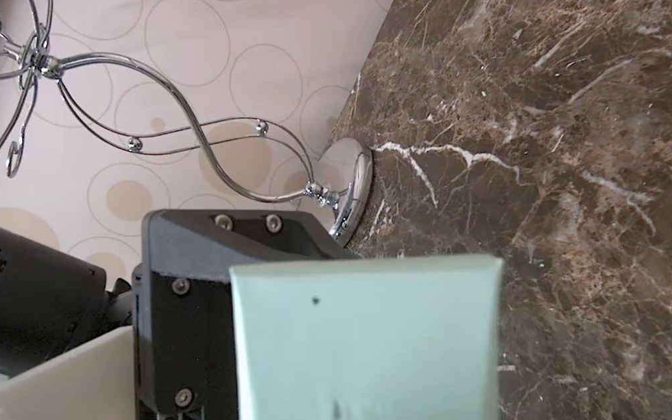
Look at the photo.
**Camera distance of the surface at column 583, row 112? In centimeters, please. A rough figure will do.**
~28 cm

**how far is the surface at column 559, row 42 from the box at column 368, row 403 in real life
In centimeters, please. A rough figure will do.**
~33 cm

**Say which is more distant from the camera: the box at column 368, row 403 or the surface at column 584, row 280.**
the surface at column 584, row 280

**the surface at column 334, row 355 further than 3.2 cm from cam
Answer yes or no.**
yes

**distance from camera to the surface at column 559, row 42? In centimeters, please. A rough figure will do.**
~32 cm

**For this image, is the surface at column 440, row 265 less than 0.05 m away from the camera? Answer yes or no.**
no

